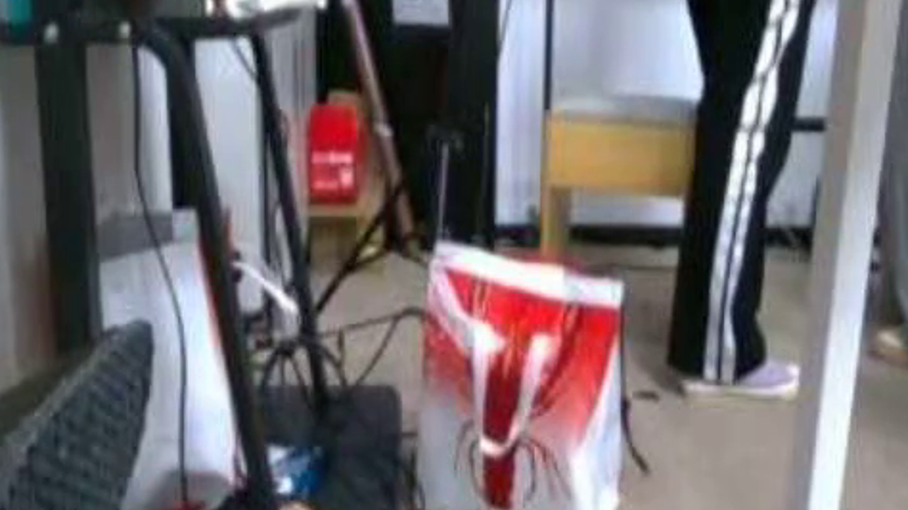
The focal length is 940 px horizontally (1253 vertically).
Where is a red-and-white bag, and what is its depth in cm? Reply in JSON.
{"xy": [522, 395], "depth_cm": 131.2}
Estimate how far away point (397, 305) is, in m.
2.254
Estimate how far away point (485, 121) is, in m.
2.828
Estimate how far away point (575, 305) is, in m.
1.293
